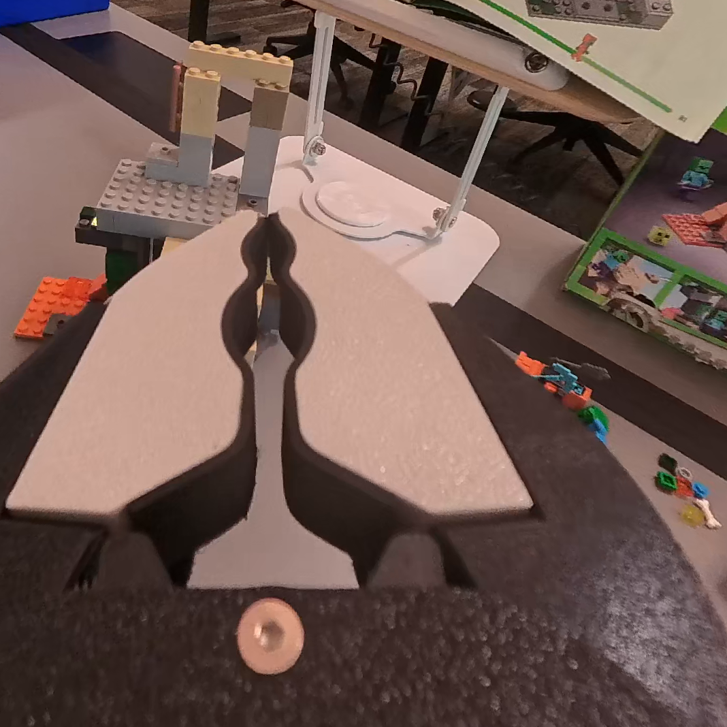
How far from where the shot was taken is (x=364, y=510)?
0.07 m

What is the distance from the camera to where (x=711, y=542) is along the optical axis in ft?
1.12

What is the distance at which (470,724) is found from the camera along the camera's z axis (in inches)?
2.10

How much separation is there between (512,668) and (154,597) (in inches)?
1.28

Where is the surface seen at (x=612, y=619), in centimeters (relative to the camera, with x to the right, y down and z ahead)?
(2.3, 2.4, 6.6)

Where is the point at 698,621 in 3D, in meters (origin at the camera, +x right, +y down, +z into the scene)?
(0.031, 0.024, 0.067)

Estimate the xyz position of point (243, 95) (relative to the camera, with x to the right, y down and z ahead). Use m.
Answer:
(-0.137, -0.300, 0.554)

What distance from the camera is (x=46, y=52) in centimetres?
50.9

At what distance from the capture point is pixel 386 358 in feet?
0.29

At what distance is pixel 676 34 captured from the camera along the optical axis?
269mm

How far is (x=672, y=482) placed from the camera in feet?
1.16

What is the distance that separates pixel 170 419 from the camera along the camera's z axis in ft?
0.24

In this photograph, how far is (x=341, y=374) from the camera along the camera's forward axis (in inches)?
3.32
